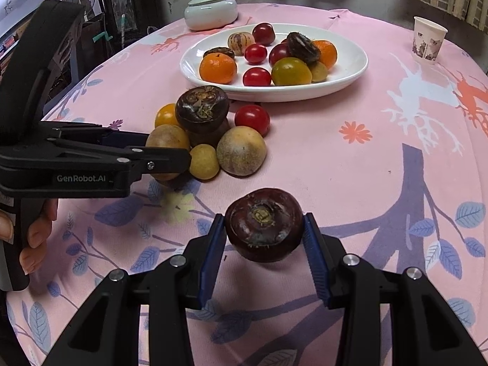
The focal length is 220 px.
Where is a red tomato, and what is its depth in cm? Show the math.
Position in the image: (253, 119)
Edge pixels: (236, 111), (270, 125)
Apparent size = sqrt((270 - 236)^2 + (125 - 111)^2) = 37 px
Real size: about 3.3 cm
Depth = focal length * real size / apparent size = 220 * 3.3 / 37 = 19.6 cm
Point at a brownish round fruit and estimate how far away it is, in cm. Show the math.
Position in the image: (242, 151)
Edge pixels: (227, 173), (256, 130)
Apparent size = sqrt((256 - 227)^2 + (173 - 130)^2) = 52 px
Real size: about 4.1 cm
Depth = focal length * real size / apparent size = 220 * 4.1 / 52 = 17.3 cm
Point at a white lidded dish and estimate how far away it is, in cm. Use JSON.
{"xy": [211, 10], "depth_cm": 40.7}
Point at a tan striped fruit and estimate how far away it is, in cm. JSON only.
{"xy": [168, 140], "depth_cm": 15.3}
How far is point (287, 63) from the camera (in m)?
0.206
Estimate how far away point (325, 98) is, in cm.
23.3
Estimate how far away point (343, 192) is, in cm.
16.0
